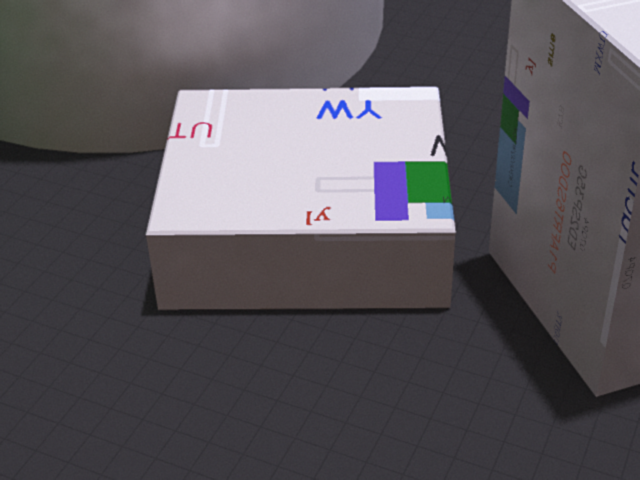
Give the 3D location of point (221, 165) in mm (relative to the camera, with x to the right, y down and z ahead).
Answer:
(-29, -22, 322)

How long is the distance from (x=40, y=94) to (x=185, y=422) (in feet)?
0.46

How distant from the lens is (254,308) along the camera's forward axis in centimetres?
31.5

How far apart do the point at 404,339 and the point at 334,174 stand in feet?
0.17

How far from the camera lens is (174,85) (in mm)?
365

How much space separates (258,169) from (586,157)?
100mm

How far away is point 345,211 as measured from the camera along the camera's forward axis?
0.30 metres

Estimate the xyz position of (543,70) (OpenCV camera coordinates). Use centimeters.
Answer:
(5.5, -4.2, 27.2)

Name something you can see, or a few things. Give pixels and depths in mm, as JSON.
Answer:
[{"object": "box", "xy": [303, 201], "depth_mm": 307}]

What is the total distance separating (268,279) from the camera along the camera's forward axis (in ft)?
1.01

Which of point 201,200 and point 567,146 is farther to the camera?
point 201,200

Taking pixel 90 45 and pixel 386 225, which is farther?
pixel 90 45

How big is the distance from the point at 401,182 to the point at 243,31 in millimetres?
87

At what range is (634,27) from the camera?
0.24m

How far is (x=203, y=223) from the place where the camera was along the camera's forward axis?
0.987ft

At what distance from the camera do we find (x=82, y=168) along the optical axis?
373 millimetres

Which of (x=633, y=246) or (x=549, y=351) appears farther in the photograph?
(x=549, y=351)

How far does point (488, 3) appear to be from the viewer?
0.46m
